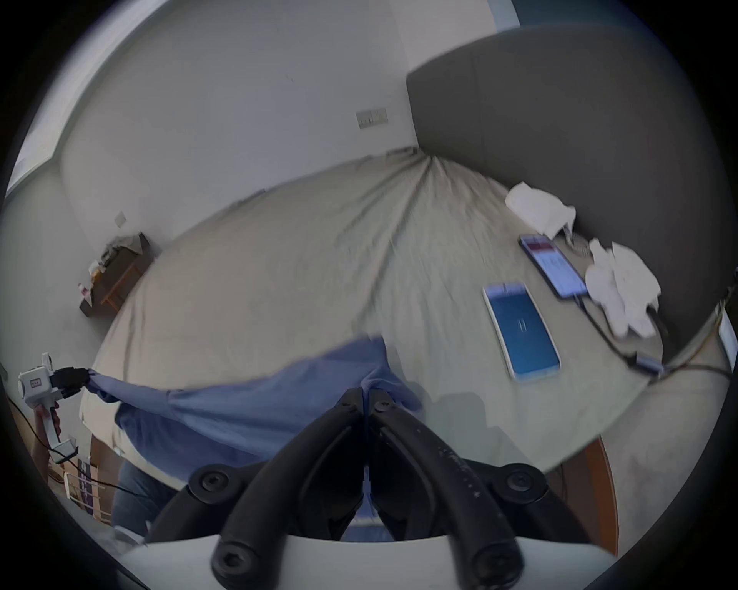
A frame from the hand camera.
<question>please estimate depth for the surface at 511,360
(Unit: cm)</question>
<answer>22.1 centimeters.</answer>
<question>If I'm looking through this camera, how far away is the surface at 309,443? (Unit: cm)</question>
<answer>6.1 centimeters.</answer>
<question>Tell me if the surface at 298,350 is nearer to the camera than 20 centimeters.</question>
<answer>Nope.</answer>
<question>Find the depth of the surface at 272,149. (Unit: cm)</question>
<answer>104.9 centimeters.</answer>
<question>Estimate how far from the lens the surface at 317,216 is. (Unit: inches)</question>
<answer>25.0 inches.</answer>
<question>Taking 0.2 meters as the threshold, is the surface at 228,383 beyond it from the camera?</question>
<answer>Yep.</answer>
